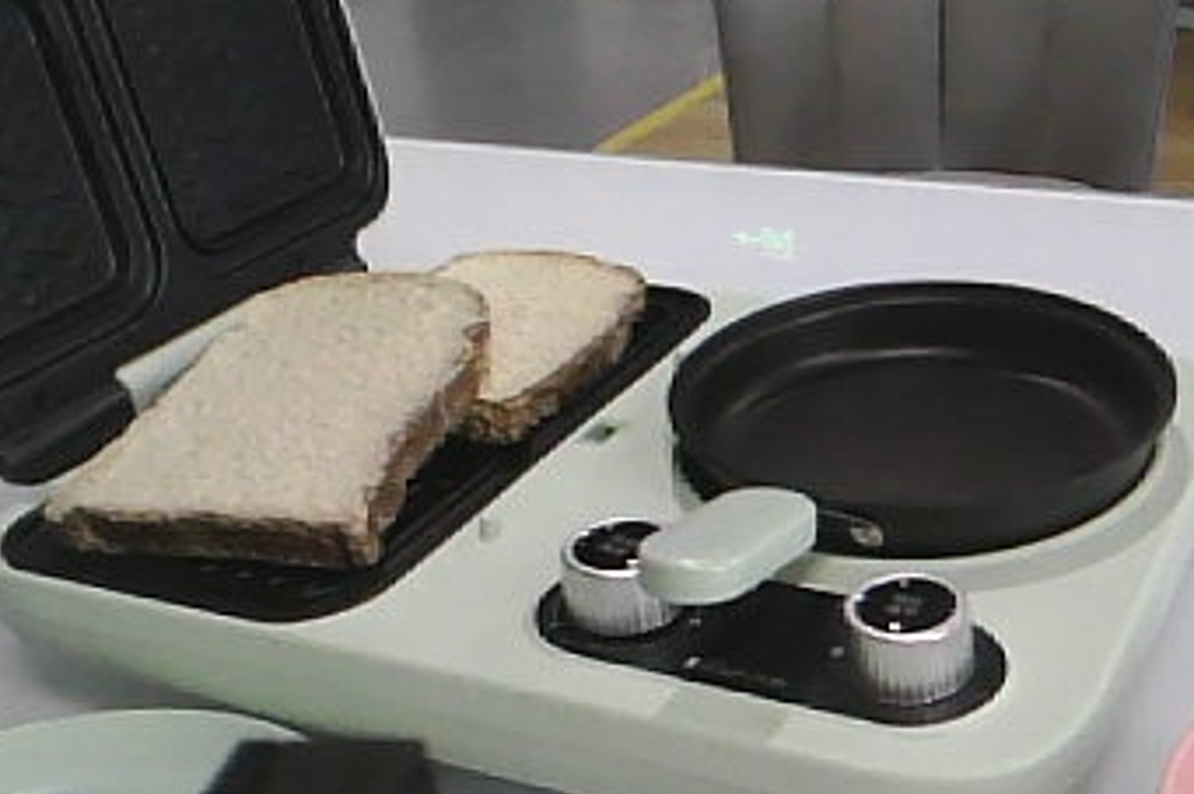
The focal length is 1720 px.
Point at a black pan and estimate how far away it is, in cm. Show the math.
Position in the image: (950, 421)
Endpoints: (674, 417), (1167, 417)
Size in the image = 1167 - 674 = 493 px
Actual size ≈ 15.6 cm
Distance = focal length × actual size / size in the image = 1720 × 15.6 / 493 = 54.4 cm
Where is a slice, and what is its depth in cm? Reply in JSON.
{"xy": [278, 456], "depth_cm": 52.9}
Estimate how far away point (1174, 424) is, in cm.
55.7
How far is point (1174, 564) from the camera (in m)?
0.505
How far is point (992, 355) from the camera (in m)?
0.615
